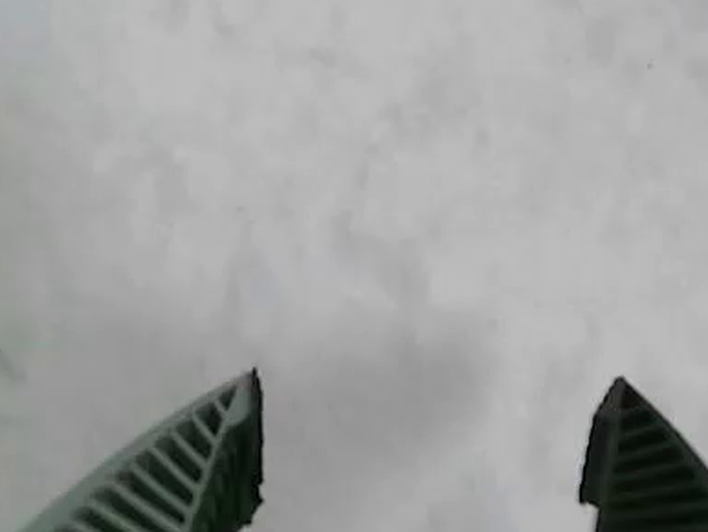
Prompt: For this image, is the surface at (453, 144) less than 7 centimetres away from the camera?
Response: No.

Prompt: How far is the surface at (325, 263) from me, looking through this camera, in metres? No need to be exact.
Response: 0.17 metres.

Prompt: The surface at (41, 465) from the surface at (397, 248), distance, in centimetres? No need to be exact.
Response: 9 centimetres.

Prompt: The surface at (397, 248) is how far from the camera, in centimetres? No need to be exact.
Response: 16 centimetres.

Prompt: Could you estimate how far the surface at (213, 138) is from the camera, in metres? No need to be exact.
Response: 0.17 metres.

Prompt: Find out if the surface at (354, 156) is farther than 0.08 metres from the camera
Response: Yes.

